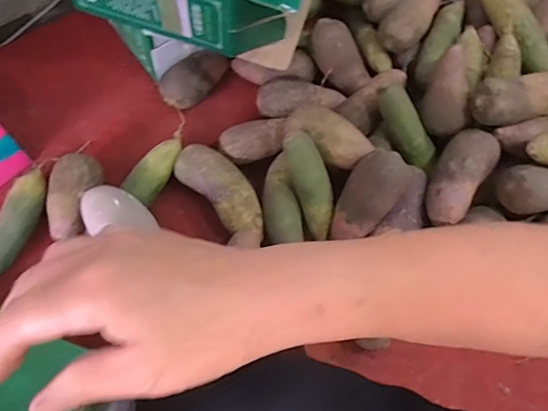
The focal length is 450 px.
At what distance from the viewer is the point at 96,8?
0.720m

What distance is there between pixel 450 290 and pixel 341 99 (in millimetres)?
650

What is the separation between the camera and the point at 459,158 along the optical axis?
0.683 metres

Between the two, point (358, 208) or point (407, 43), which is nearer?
point (358, 208)

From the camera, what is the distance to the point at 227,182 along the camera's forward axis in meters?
0.705

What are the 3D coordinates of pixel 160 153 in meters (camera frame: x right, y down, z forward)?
(-0.185, -0.085, 0.731)

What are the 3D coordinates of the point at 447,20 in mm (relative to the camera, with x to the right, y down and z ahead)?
(317, -339, 818)

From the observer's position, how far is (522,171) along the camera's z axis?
2.164ft

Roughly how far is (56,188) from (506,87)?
0.701 metres

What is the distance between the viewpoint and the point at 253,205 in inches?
27.81

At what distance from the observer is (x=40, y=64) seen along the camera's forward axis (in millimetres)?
876

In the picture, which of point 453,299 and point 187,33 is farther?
point 187,33

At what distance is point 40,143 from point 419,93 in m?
0.677

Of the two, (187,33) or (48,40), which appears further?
(48,40)

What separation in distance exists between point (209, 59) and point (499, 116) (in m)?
0.507

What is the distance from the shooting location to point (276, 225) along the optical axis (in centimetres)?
69.5

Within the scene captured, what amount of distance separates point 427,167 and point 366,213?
17.1cm

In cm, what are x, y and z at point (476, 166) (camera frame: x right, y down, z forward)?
(30.6, -5.9, 67.9)

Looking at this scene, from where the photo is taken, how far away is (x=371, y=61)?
2.712 ft

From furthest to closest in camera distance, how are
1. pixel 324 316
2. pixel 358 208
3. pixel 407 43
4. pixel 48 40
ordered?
1. pixel 48 40
2. pixel 407 43
3. pixel 358 208
4. pixel 324 316

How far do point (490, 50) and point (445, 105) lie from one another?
0.177m

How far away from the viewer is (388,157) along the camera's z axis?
2.146ft

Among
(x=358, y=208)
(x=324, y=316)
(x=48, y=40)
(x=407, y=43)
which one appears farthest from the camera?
(x=48, y=40)
